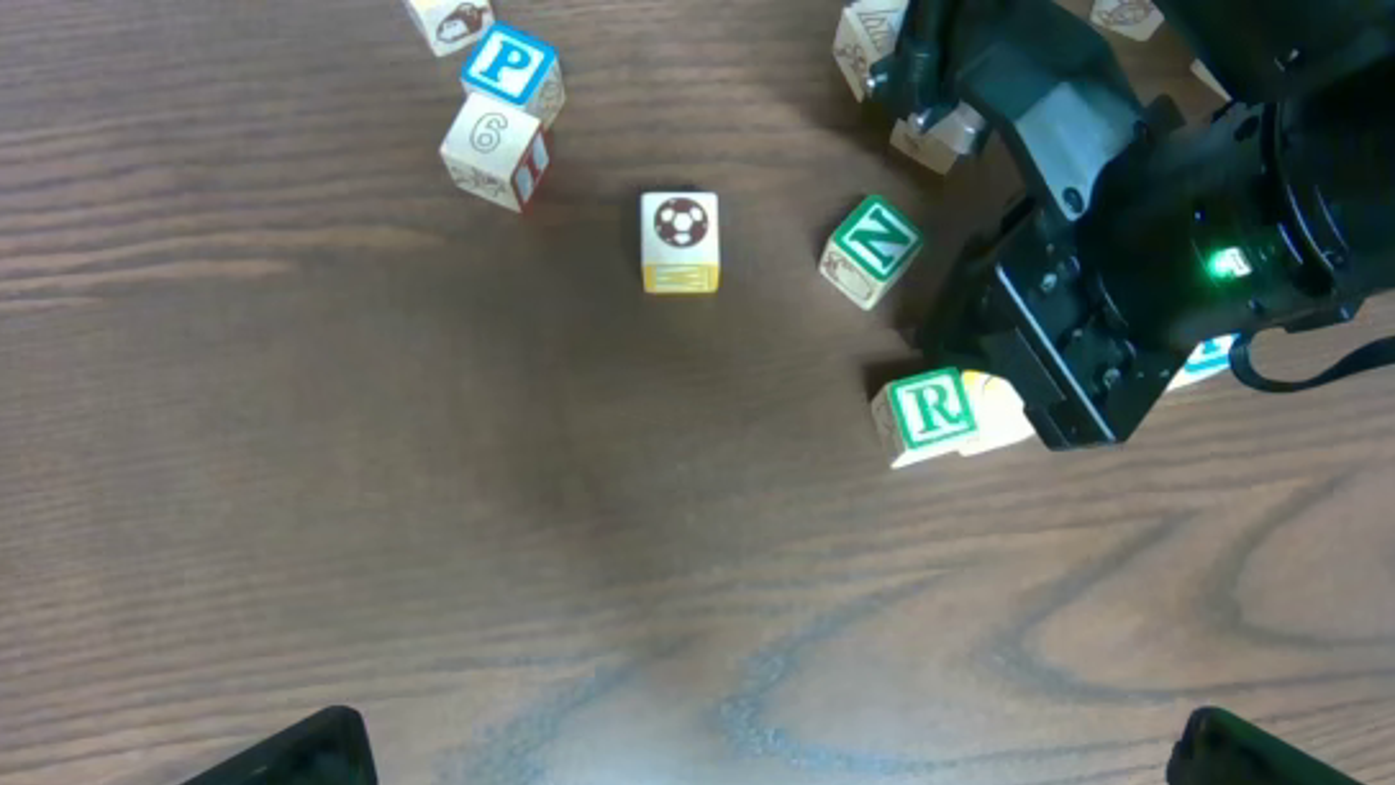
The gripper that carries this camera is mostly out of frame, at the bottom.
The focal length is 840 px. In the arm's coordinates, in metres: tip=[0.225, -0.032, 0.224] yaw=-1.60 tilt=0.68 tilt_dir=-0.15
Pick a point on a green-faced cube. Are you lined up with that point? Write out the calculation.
Green-faced cube: pixel (927, 424)
Where the gripper would land, going straight down: (700, 682)
Error right in the image ≈ 0.082 m
Error up in the image ≈ 0.098 m
Image right, in the arm's axes = (cos(yaw), sin(yaw)) = (cos(-1.60), sin(-1.60)) = (-0.029, -1.000)
Image up, in the arm's axes = (-sin(yaw), cos(yaw)) = (1.000, -0.029)
Move = error right × image right + error up × image up = 0.082 × (-0.029, -1.000) + 0.098 × (1.000, -0.029) = (0.096, -0.085) m
New position = tip + move = (0.225, -0.032) + (0.096, -0.085) = (0.321, -0.117) m
Length of the move = √(0.096² + (-0.085)²) = 0.128 m
Lined up (within 0.02 m)? 0.128 ≥ 0.02, so no
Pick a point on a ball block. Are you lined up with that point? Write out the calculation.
Ball block: pixel (493, 150)
Where the gripper would land, going straight down: (700, 682)
Error right in the image ≈ -0.088 m
Error up in the image ≈ 0.201 m
Image right, in the arm's axes = (cos(yaw), sin(yaw)) = (cos(-1.60), sin(-1.60)) = (-0.029, -1.000)
Image up, in the arm's axes = (-sin(yaw), cos(yaw)) = (1.000, -0.029)
Move = error right × image right + error up × image up = -0.088 × (-0.029, -1.000) + 0.201 × (1.000, -0.029) = (0.204, 0.082) m
New position = tip + move = (0.225, -0.032) + (0.204, 0.082) = (0.429, 0.050) m
Length of the move = √(0.204² + 0.082²) = 0.220 m
Lined up (within 0.02 m)? 0.220 ≥ 0.02, so no
